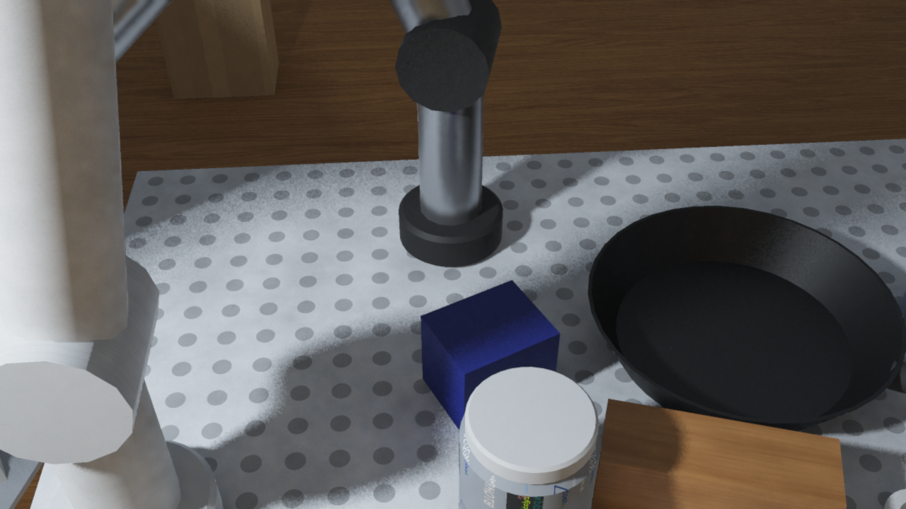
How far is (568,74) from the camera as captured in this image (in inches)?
100.61

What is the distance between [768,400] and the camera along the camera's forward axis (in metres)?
0.69

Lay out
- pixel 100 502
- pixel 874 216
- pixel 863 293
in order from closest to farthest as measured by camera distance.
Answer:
pixel 100 502, pixel 863 293, pixel 874 216

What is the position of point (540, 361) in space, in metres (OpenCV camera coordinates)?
(0.063, 0.078, 0.659)

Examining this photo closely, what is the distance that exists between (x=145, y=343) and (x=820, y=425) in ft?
1.58

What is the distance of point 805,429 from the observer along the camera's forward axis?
0.67 meters

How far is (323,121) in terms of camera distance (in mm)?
2375

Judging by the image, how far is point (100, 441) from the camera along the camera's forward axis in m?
0.47

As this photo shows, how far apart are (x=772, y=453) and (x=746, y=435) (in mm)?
20

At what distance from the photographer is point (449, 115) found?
0.72 metres

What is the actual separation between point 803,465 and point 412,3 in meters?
0.41

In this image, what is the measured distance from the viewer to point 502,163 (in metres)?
0.93

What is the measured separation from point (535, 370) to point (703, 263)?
0.980ft

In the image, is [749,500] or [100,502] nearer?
[100,502]

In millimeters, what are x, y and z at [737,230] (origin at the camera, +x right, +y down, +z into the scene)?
(249, -21, 799)

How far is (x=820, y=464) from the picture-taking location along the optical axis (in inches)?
23.01

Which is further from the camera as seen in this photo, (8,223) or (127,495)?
(127,495)
